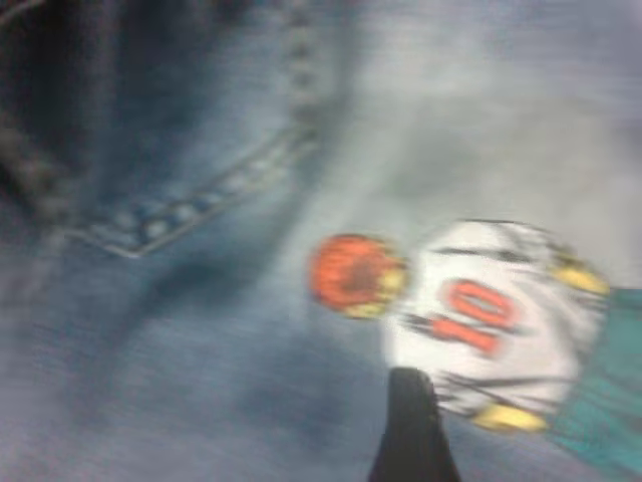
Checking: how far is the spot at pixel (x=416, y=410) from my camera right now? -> 104 millimeters
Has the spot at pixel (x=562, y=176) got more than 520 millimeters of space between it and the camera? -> no
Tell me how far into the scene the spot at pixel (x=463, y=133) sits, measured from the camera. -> 235 millimeters
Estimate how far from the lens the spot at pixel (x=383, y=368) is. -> 236 millimeters
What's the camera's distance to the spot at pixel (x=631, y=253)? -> 236 millimeters
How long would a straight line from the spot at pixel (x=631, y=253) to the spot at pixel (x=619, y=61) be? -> 73 millimeters
